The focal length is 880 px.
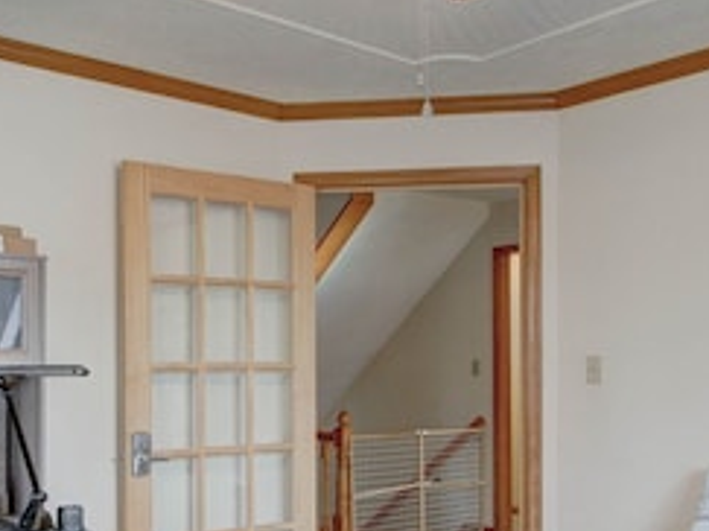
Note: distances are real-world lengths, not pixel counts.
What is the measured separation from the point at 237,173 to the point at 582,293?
5.55 feet

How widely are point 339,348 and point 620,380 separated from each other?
3628 mm

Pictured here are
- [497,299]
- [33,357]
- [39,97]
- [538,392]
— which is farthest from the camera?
[497,299]

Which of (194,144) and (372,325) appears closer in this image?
(194,144)

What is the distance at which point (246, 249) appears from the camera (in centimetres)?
406

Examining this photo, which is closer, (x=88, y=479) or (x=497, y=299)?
(x=88, y=479)

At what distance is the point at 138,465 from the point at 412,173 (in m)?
1.89

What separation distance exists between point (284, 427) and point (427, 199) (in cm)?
294

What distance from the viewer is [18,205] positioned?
133 inches

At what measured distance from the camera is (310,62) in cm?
380

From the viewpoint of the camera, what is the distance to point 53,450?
3359 millimetres

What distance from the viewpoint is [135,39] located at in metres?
3.48

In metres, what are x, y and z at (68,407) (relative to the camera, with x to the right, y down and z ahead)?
(-1.16, 0.57, 3.42)

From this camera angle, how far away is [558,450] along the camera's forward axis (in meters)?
4.18

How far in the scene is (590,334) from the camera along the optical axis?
415 cm

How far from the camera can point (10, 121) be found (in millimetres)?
3407

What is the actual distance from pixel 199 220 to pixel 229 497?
1260 millimetres

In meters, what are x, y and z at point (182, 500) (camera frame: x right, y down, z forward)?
(-0.77, 1.04, 3.74)

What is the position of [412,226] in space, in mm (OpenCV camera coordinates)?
(406, -271, 6723)

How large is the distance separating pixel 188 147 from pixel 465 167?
131cm

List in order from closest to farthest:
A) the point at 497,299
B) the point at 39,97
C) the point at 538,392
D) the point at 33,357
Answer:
the point at 33,357 < the point at 39,97 < the point at 538,392 < the point at 497,299

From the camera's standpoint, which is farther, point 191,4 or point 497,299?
point 497,299

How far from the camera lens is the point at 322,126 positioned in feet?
14.3
